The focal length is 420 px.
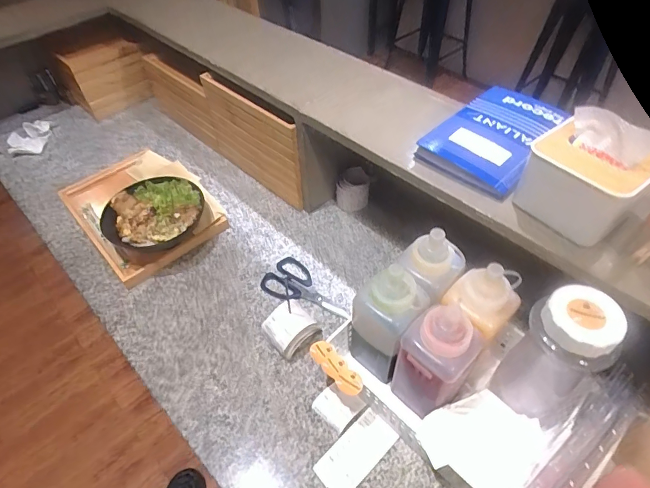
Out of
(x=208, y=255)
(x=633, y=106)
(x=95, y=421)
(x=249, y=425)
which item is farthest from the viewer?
(x=633, y=106)

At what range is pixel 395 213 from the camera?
0.799 m

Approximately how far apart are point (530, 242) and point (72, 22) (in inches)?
40.45

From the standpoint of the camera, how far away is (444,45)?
2.552 meters

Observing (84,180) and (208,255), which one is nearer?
(208,255)

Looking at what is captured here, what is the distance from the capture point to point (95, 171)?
3.073 ft

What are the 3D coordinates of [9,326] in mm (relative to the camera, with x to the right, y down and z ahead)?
(-1172, 307, 1567)

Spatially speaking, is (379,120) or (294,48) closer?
(379,120)

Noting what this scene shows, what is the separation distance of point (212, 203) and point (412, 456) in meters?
0.561

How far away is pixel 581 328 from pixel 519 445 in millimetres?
173

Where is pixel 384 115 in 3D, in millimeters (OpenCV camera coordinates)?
(113, -246, 806)

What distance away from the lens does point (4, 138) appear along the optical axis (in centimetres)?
101.8

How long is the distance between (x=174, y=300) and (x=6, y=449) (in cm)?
110.1

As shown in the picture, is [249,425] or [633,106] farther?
[633,106]

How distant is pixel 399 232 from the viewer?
790mm

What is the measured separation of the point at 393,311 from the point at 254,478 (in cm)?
28.9

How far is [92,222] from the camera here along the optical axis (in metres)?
0.815

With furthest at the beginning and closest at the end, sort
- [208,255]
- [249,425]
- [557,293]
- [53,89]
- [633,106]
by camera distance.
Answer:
1. [633,106]
2. [53,89]
3. [208,255]
4. [249,425]
5. [557,293]

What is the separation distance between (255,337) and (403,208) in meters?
0.356

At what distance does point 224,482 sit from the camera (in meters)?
0.550

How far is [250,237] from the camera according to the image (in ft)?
2.707

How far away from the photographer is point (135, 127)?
1.037 meters

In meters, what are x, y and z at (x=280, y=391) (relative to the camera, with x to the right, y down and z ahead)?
(-0.066, 0.217, 0.623)
